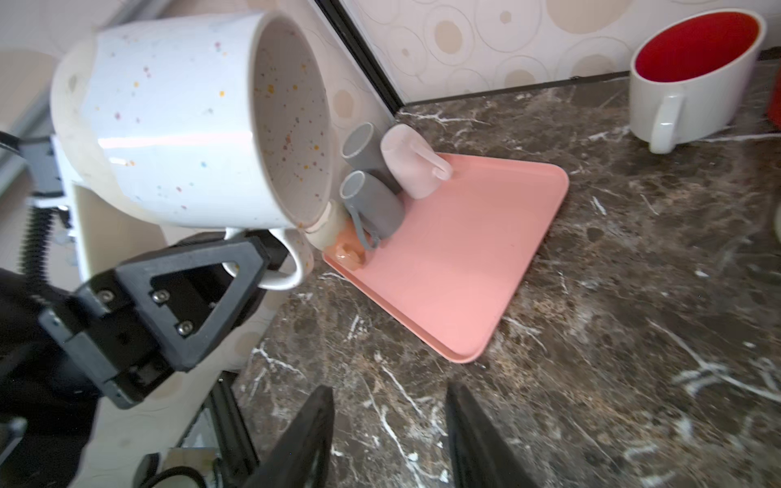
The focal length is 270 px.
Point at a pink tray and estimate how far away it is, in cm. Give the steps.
Pixel: (443, 277)
Edges: (394, 316), (519, 161)
Apparent size = √((519 - 394)² + (316 - 161)²) = 199 px
True size ≈ 27.5 cm
Distance = focal length · true size / apparent size = 270 · 27.5 / 199 = 37.3 cm
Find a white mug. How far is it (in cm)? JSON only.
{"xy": [201, 107], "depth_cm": 9.7}
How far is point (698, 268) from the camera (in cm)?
24.2
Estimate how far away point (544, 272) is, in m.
0.314
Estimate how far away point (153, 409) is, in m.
0.537
